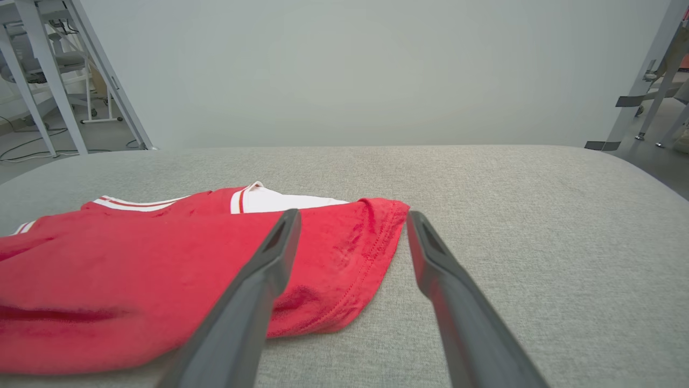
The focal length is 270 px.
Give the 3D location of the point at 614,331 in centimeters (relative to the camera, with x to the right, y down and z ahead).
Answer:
(17.9, 9.1, 16.4)

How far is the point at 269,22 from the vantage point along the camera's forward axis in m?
0.535

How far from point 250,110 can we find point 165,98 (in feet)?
0.828

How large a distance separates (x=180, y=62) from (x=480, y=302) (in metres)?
0.791

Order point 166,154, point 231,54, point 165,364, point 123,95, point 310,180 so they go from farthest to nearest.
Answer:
point 123,95
point 231,54
point 166,154
point 310,180
point 165,364

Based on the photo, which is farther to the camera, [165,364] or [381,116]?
[381,116]

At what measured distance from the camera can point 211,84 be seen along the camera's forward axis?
2.127 feet

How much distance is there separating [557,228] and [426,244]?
232mm

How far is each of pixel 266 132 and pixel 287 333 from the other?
1.992ft

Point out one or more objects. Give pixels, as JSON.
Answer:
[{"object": "garment", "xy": [134, 269]}]

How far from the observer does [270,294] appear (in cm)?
7.7

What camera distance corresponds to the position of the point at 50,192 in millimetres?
373

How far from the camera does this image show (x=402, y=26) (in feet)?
1.611

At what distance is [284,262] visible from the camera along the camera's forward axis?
8.5cm

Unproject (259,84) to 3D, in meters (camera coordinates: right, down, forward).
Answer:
(-0.201, -0.256, 0.621)

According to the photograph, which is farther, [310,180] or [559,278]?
[310,180]

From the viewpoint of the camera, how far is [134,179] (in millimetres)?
377

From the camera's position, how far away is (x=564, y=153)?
0.377 metres
